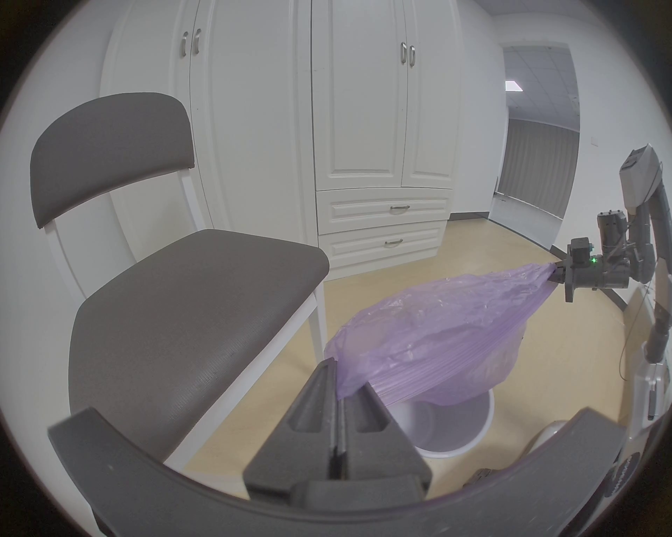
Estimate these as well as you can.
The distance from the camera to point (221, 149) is 46.2 centimeters.
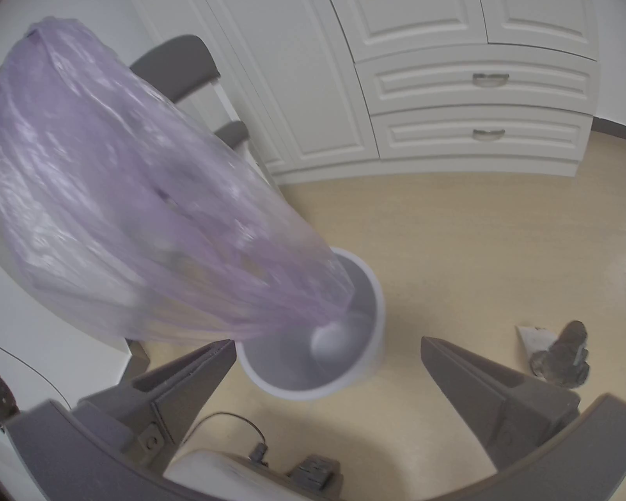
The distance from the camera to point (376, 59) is 42.9 centimeters.
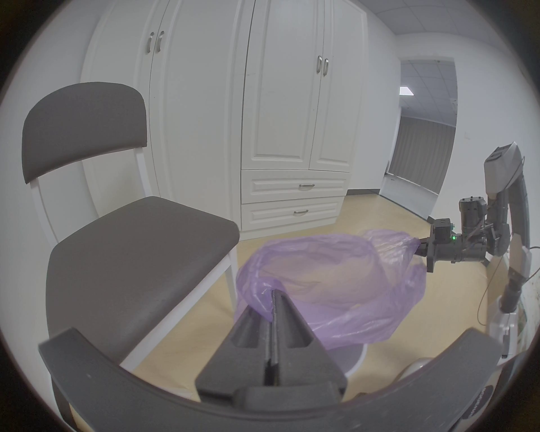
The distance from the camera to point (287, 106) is 60.0 centimeters.
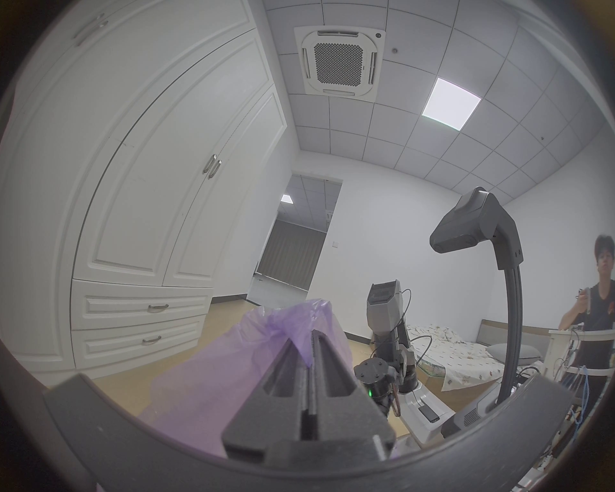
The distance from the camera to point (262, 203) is 230.9 centimeters.
